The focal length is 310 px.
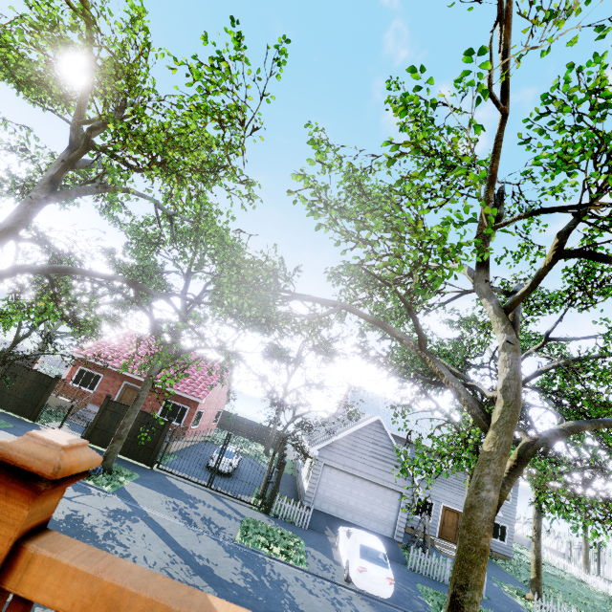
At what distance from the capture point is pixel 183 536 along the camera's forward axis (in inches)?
436

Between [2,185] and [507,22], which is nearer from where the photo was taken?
[507,22]

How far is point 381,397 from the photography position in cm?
3225

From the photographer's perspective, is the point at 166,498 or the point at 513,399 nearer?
the point at 513,399

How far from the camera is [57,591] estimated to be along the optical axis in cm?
53

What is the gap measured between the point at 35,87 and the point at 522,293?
15205 millimetres

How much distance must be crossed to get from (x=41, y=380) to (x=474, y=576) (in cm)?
2173

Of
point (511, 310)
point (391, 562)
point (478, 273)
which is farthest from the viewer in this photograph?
point (391, 562)

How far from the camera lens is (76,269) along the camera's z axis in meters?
8.25

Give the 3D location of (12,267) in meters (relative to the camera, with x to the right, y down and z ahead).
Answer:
(-7.21, -0.95, 7.53)

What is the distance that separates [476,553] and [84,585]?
20.0 ft

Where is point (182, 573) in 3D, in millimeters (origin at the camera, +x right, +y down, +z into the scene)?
(-3661, 7902, 9047)

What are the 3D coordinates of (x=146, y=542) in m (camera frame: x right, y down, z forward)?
(-5.16, 7.67, 9.91)

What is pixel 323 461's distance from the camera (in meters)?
18.5

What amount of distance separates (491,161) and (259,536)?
1566 centimetres

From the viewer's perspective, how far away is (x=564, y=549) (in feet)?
114

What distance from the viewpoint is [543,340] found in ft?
41.4

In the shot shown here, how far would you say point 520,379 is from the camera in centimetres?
579

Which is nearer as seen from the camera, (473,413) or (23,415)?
(473,413)

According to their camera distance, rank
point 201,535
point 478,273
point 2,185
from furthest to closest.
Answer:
point 201,535
point 2,185
point 478,273

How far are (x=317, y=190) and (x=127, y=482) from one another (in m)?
15.6

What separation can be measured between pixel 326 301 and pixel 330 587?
428 inches

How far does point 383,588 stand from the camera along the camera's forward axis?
37.4 ft
